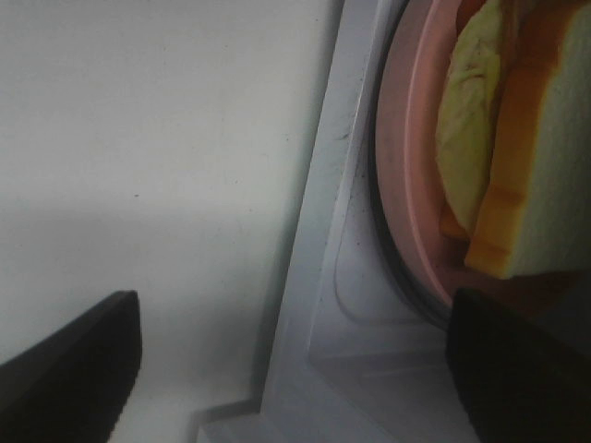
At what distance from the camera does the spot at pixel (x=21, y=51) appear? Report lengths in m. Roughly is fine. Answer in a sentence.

From the lens, the spot at pixel (x=21, y=51) is about 0.18 m away.

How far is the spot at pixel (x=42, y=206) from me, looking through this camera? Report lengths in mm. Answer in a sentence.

The range from the camera to the spot at pixel (x=42, y=206) is 196 mm.

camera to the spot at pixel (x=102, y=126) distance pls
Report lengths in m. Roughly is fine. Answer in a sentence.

Relative to the camera, the spot at pixel (x=102, y=126) sits at a depth of 0.20 m.

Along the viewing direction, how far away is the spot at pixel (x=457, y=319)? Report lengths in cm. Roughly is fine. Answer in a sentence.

The spot at pixel (x=457, y=319) appears at a camera distance of 12 cm.

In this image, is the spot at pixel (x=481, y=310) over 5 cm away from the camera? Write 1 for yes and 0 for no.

1

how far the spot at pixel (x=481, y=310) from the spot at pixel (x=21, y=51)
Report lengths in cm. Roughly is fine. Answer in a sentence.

In the real scene, the spot at pixel (x=481, y=310) and the spot at pixel (x=21, y=51) are separated by 19 cm, point to point.

